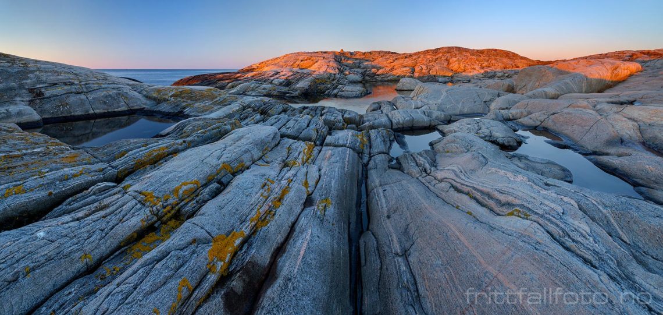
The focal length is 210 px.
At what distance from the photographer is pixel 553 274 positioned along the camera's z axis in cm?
530

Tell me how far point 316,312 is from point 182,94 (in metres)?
31.9

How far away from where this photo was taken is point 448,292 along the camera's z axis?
601cm

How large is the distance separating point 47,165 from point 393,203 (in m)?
14.7

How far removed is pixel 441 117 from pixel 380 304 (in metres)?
25.7

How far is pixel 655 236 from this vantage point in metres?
6.46

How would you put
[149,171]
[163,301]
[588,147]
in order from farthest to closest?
[588,147] > [149,171] > [163,301]

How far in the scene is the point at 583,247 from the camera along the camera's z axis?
5895 mm

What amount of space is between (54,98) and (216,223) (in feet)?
93.8

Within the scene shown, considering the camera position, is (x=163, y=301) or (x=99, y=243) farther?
(x=99, y=243)

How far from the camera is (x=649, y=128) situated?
16.0m

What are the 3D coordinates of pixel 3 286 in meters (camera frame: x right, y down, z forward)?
(-7.26, 2.85, 4.70)

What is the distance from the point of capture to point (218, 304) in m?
5.36

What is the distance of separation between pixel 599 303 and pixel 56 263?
1291 cm

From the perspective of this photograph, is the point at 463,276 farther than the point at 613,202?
No

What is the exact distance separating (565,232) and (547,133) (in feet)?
70.6

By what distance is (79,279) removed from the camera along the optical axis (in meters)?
5.41

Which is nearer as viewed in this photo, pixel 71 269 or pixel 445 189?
pixel 71 269

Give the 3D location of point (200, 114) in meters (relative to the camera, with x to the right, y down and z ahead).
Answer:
(-14.84, -4.80, 23.98)

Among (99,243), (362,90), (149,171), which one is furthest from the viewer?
(362,90)

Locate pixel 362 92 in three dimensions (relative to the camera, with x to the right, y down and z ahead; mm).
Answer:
(7858, -16304, 53531)

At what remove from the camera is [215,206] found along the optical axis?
7.71 metres

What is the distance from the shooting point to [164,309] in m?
4.83
